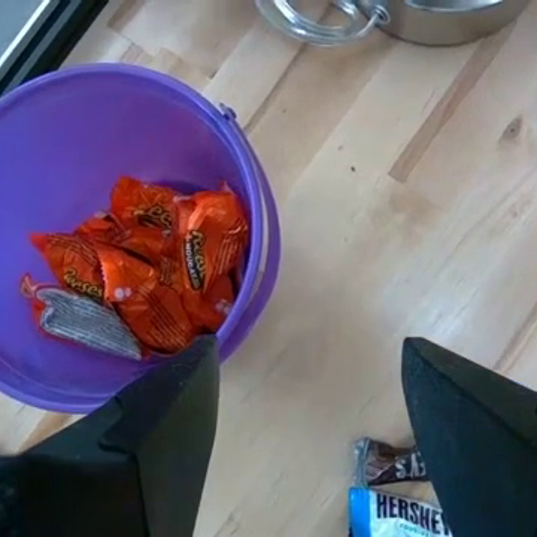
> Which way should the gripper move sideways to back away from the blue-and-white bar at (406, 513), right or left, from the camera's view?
Left
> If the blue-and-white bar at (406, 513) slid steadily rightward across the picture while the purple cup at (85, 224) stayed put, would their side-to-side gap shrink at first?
No
